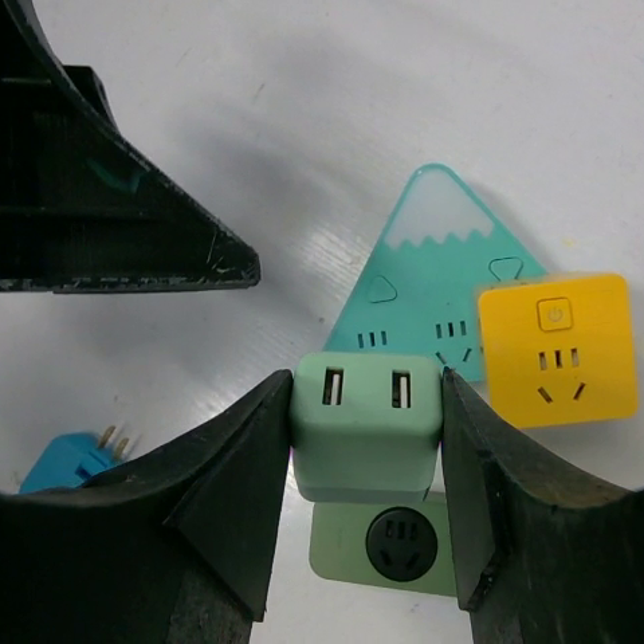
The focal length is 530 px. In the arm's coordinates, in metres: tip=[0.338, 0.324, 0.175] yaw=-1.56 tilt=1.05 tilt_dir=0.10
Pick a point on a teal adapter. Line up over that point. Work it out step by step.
Teal adapter: at (366, 412)
Where the gripper would land: (366, 384)
Gap right in the image ≈ 0.003 m
Gap up in the image ≈ -0.008 m
Image right, in the arm's axes = (cos(yaw), sin(yaw)) = (cos(-1.56), sin(-1.56)) = (0.011, -1.000)
Image up, in the arm's axes = (-sin(yaw), cos(yaw)) = (1.000, 0.011)
Move = gap right · image right + gap up · image up = 0.003 · (0.011, -1.000) + (-0.008) · (1.000, 0.011) = (-0.008, -0.003) m
Target = tip + move = (0.338, 0.324) + (-0.008, -0.003) = (0.330, 0.321) m
Length of the move = √((-0.008)² + (-0.003)²) = 0.009 m
Already lined up (within 0.02 m)? 0.009 < 0.02, so yes
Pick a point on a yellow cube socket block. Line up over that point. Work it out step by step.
Yellow cube socket block: at (557, 336)
Where the gripper would land: (366, 384)
Gap right in the image ≈ 0.063 m
Gap up in the image ≈ 0.022 m
Image right, in the arm's axes = (cos(yaw), sin(yaw)) = (cos(-1.56), sin(-1.56)) = (0.011, -1.000)
Image up, in the arm's axes = (-sin(yaw), cos(yaw)) = (1.000, 0.011)
Move = gap right · image right + gap up · image up = 0.063 · (0.011, -1.000) + 0.022 · (1.000, 0.011) = (0.023, -0.063) m
Target = tip + move = (0.338, 0.324) + (0.023, -0.063) = (0.361, 0.261) m
Length of the move = √(0.023² + (-0.063)²) = 0.067 m
Already lined up (within 0.02 m)? 0.067 ≥ 0.02, so no
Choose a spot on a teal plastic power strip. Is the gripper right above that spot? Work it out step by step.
Teal plastic power strip: at (444, 247)
Where the gripper would land: (366, 384)
Gap right in the image ≈ 0.016 m
Gap up in the image ≈ 0.076 m
Image right, in the arm's axes = (cos(yaw), sin(yaw)) = (cos(-1.56), sin(-1.56)) = (0.011, -1.000)
Image up, in the arm's axes = (-sin(yaw), cos(yaw)) = (1.000, 0.011)
Move = gap right · image right + gap up · image up = 0.016 · (0.011, -1.000) + 0.076 · (1.000, 0.011) = (0.076, -0.015) m
Target = tip + move = (0.338, 0.324) + (0.076, -0.015) = (0.414, 0.309) m
Length of the move = √(0.076² + (-0.015)²) = 0.077 m
Lined up (within 0.02 m)? 0.077 ≥ 0.02, so no
